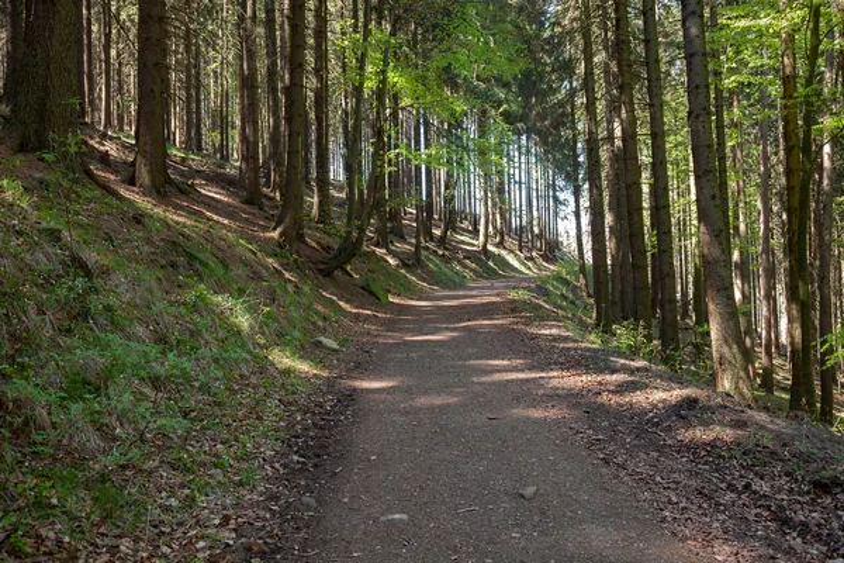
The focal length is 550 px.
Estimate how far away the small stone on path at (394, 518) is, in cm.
455.5
